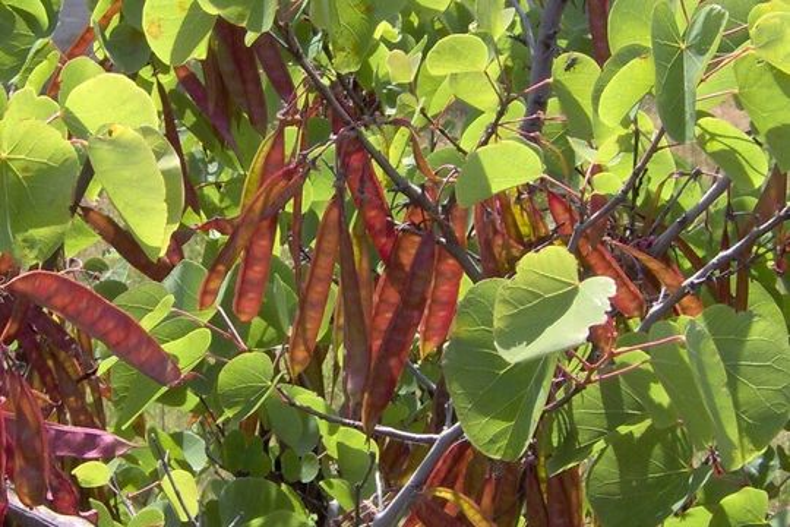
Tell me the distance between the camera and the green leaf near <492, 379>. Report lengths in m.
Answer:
0.787 m
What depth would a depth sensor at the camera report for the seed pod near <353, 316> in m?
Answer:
0.808 m
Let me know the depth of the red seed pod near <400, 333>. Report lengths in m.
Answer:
0.818 m
